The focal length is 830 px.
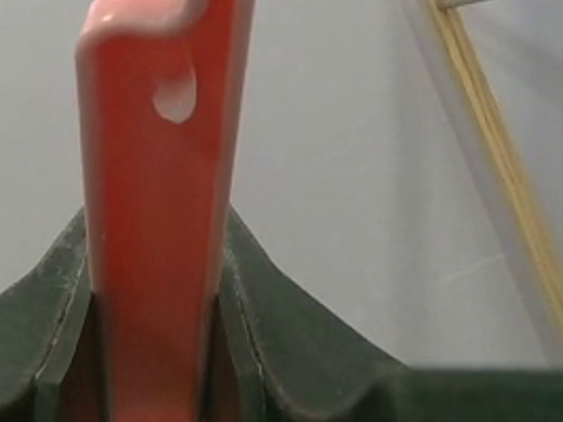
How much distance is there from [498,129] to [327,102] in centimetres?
13.5

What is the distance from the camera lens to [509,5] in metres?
0.711

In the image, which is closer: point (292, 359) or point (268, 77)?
point (292, 359)

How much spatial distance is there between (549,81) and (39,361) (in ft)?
2.337

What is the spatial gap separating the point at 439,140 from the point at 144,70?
25.94 inches

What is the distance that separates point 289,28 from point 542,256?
276 millimetres

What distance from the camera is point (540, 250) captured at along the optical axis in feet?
2.332

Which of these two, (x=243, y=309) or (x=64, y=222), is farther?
(x=64, y=222)

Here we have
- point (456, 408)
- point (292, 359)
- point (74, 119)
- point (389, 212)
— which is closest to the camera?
point (456, 408)

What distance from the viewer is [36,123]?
630 millimetres

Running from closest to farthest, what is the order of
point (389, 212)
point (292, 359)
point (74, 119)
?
point (292, 359)
point (74, 119)
point (389, 212)

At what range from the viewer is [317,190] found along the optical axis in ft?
2.292

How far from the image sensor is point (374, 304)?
730mm

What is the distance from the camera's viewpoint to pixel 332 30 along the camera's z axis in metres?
0.676

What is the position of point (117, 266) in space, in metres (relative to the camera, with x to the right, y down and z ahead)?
(-0.019, 0.006, 0.094)

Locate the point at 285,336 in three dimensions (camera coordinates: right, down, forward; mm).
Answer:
(0, 13, 89)

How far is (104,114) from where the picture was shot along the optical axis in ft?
0.261

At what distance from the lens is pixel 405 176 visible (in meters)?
0.716

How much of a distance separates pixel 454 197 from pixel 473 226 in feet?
0.104

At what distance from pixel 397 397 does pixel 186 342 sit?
0.228 ft

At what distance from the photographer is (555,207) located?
0.758m

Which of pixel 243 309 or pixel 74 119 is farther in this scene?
pixel 74 119

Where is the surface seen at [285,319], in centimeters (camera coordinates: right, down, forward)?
(0.0, 1.2, 9.4)
